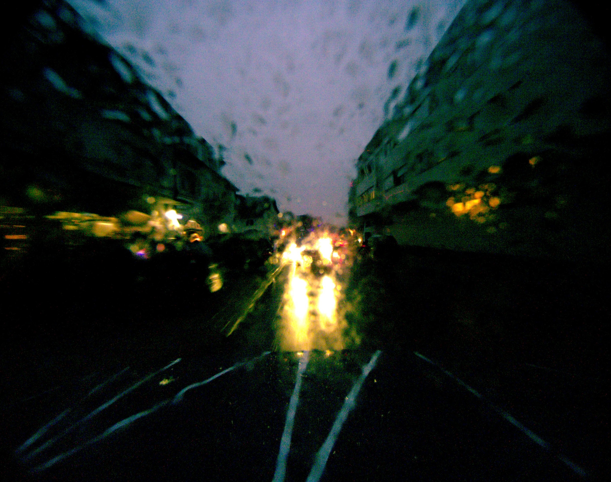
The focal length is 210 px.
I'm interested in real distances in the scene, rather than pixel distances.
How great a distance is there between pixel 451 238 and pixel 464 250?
1073 mm

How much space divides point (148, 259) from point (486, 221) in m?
11.8

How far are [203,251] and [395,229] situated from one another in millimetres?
16753

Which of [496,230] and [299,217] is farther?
[299,217]

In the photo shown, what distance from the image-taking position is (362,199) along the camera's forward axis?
84.9ft

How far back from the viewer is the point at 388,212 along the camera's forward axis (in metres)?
20.1

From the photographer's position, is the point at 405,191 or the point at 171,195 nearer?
the point at 171,195

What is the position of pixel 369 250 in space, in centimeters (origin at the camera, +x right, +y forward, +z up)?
(414, 1414, -48)

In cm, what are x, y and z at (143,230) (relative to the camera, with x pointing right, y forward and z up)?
(-953, 1252, 78)

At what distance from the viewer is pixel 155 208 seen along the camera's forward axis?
11511mm

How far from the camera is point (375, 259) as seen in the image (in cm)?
1392

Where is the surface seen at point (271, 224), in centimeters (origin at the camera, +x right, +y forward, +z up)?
(-701, 4253, 374)

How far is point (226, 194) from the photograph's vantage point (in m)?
22.7

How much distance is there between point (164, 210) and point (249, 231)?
90.0 ft

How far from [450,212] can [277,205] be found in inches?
1443

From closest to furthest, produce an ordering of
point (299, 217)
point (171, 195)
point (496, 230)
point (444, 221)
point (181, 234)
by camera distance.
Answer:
point (496, 230) < point (444, 221) < point (171, 195) < point (181, 234) < point (299, 217)

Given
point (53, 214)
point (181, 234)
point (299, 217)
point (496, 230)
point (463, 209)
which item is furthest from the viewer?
point (299, 217)

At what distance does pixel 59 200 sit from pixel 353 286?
10.0 meters

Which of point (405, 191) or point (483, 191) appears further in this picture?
point (405, 191)

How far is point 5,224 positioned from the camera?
22.0ft

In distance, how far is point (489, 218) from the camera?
8.96 m

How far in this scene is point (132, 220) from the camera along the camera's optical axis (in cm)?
992

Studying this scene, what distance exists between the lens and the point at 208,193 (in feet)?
58.6
